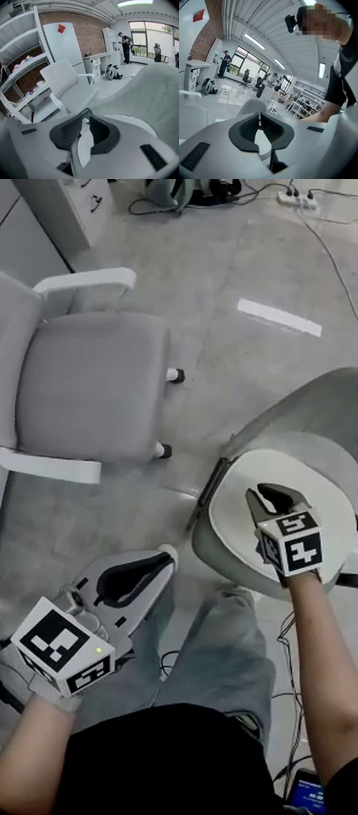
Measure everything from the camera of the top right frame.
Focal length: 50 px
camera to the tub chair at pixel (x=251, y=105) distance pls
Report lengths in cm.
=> 49.5
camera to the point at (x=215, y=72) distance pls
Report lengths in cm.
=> 178.3
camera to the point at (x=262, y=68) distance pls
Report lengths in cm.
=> 434.5
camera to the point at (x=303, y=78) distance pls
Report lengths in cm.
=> 373.6
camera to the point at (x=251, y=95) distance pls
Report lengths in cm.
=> 244.5
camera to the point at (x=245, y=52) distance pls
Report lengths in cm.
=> 299.0
